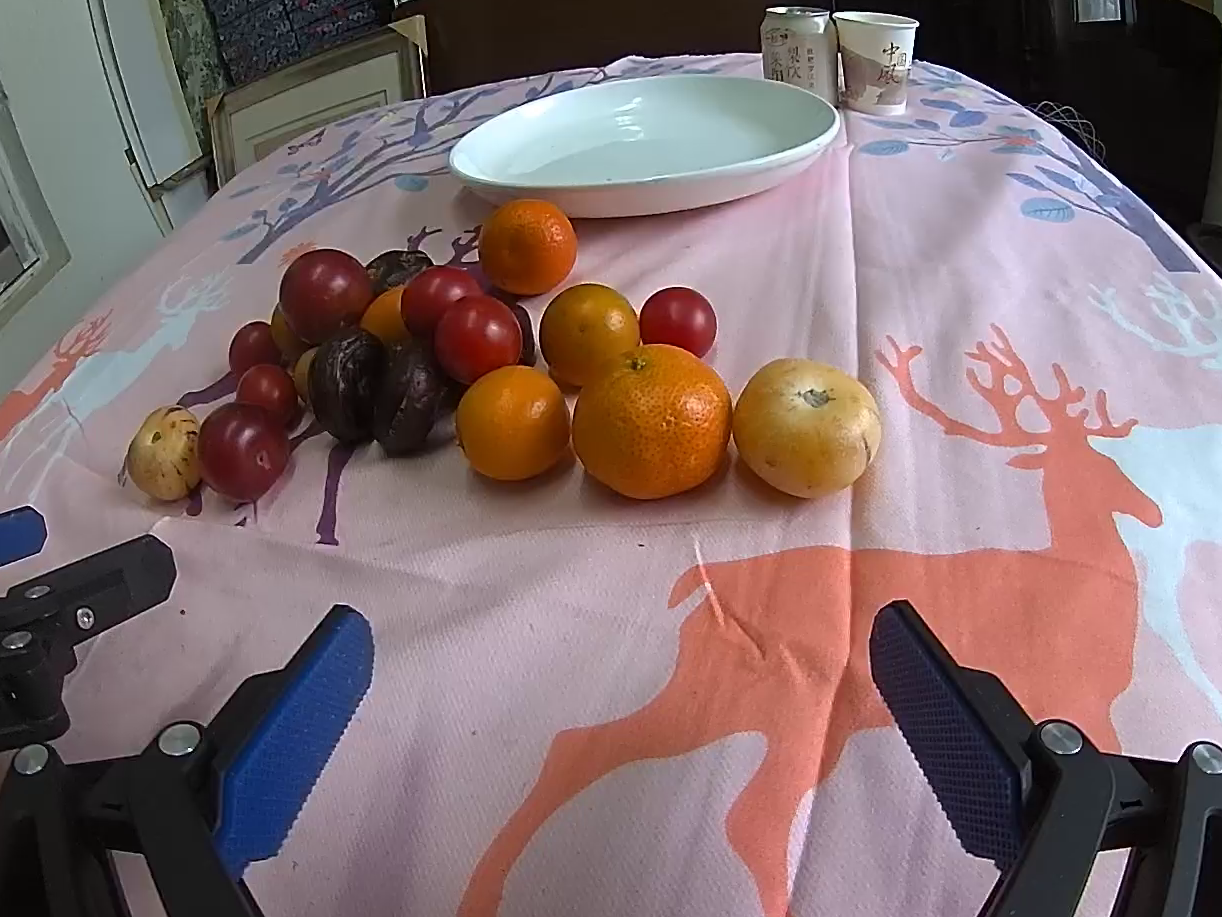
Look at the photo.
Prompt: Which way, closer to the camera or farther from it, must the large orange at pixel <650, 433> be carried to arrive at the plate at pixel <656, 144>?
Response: Farther

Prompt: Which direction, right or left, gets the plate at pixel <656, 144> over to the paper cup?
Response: Right

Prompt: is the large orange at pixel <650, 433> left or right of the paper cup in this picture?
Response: Left

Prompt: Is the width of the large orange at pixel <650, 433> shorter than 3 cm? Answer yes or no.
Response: No

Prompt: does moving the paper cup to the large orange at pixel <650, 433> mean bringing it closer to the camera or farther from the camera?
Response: Closer

